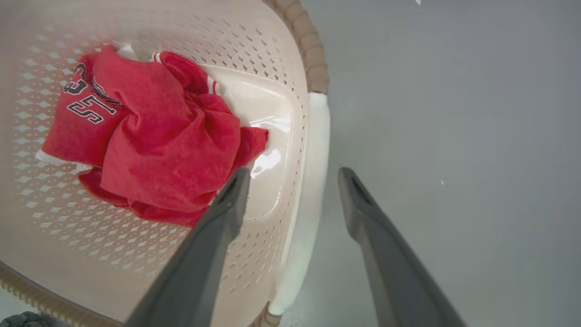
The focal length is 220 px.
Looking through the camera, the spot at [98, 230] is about 0.223 m away.
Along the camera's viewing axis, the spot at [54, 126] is 0.200 m out.
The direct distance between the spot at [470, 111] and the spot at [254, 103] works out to 0.235 m.
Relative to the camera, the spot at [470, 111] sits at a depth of 0.232 m.
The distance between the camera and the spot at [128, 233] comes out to 0.235 m.
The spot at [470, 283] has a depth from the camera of 0.242 m.
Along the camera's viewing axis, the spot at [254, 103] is 0.265 m out.
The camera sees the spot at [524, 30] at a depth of 0.216 m.
